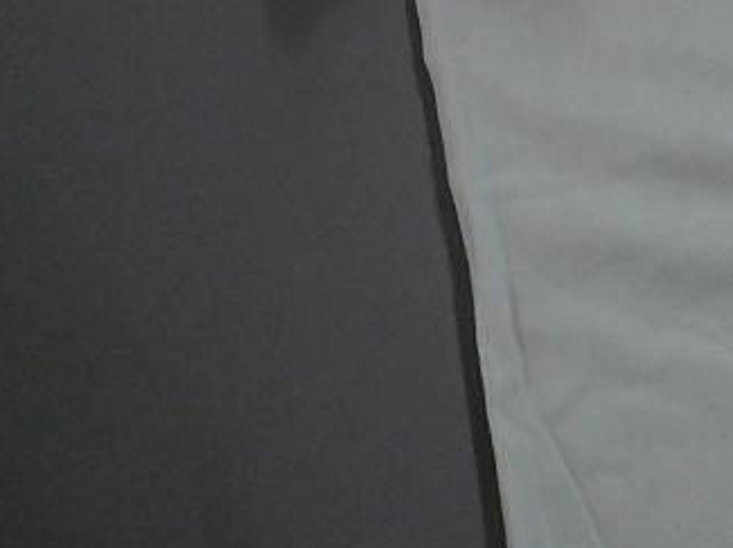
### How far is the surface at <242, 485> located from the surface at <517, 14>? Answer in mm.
around 144 mm

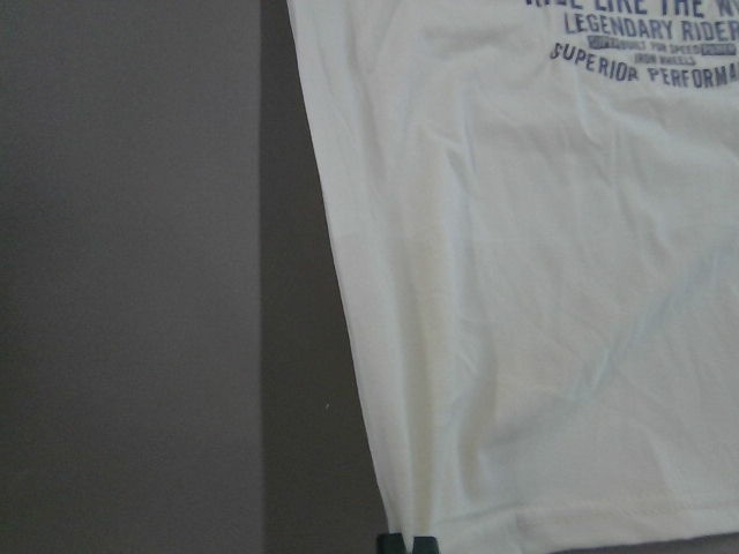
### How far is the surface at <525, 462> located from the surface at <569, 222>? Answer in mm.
around 115 mm

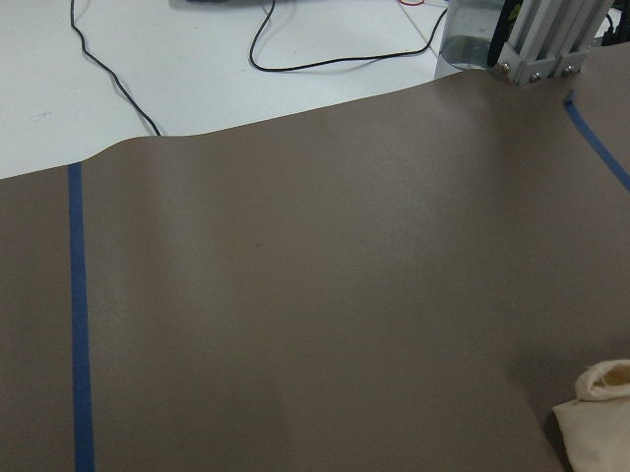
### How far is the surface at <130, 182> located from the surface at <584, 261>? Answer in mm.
around 328 mm

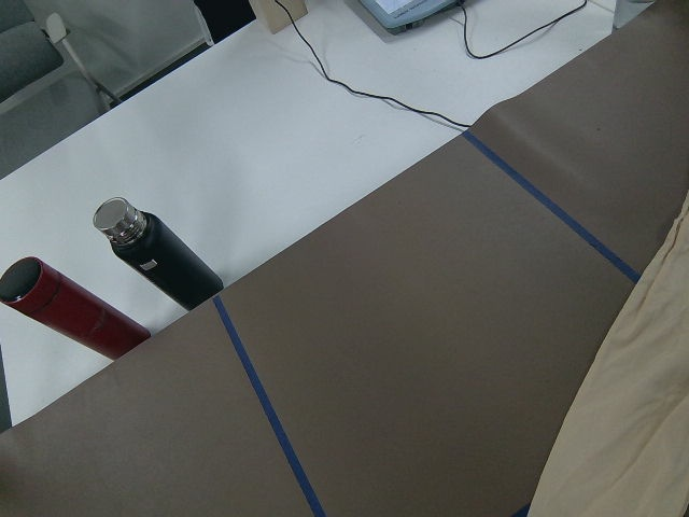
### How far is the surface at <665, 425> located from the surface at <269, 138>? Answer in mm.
around 751 mm

